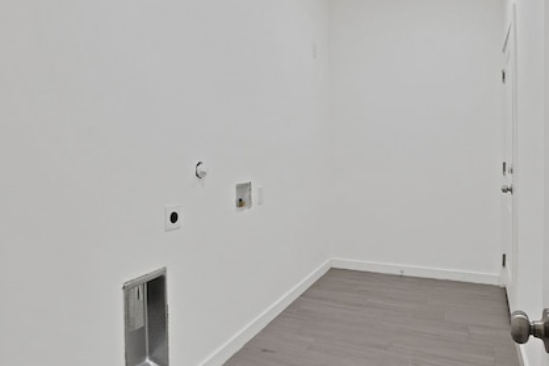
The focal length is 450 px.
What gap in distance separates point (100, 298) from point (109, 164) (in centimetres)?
50

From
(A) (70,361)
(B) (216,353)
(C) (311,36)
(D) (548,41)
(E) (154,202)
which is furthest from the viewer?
(C) (311,36)

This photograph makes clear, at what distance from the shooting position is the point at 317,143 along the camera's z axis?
3990 mm

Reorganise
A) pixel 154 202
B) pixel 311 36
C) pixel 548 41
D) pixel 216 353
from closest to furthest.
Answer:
1. pixel 548 41
2. pixel 154 202
3. pixel 216 353
4. pixel 311 36

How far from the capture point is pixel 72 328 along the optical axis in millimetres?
1648

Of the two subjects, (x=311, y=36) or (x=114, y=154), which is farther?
(x=311, y=36)

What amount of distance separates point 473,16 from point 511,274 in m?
2.16

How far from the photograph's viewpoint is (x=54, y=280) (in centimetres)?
157

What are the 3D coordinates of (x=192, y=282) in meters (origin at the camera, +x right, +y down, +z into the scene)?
(-0.40, 0.49, 2.31)

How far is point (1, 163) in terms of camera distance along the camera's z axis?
1.38m

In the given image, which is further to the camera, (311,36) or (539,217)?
(311,36)

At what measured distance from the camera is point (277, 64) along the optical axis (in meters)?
3.16

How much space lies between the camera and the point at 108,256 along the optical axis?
179 centimetres

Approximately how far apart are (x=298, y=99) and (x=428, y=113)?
1.26m

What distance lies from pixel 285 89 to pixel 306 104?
1.48ft

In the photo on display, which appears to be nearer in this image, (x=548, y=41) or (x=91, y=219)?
(x=548, y=41)

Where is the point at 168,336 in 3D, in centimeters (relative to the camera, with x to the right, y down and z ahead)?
(-48, 69, 213)

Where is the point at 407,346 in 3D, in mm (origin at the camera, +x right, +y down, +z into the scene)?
(784, 956, 2699)

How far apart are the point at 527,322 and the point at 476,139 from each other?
3349 mm

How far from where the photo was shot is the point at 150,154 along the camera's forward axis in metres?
1.98

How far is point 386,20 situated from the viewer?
13.2ft

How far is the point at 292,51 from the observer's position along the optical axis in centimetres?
341

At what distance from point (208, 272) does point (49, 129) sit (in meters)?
1.19
